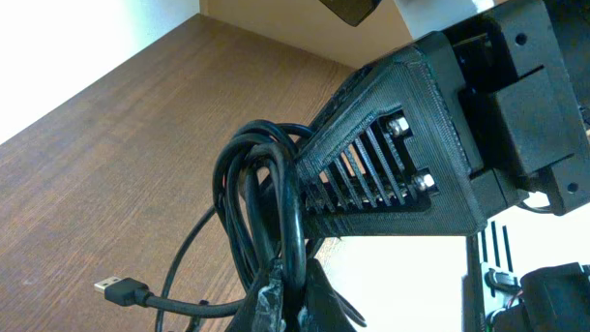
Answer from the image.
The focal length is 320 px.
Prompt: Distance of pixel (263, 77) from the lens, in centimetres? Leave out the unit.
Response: 71.2

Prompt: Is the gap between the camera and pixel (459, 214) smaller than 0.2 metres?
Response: yes

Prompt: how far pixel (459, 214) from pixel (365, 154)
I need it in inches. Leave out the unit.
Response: 1.4

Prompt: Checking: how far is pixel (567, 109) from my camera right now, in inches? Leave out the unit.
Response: 3.3

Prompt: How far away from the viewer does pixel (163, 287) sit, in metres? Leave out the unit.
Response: 0.372

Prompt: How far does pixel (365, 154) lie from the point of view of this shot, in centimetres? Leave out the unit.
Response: 10.8

